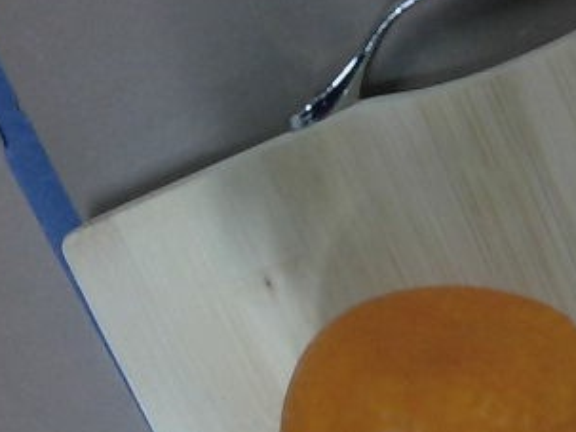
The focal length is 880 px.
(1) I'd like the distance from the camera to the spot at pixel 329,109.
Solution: roughly 0.210 meters
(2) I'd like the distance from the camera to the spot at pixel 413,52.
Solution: roughly 0.207 meters
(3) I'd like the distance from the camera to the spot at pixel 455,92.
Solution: roughly 0.199 meters
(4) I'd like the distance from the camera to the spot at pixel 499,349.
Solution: roughly 0.160 meters
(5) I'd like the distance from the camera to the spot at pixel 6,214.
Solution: roughly 0.238 meters
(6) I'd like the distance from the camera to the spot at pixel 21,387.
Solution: roughly 0.249 meters
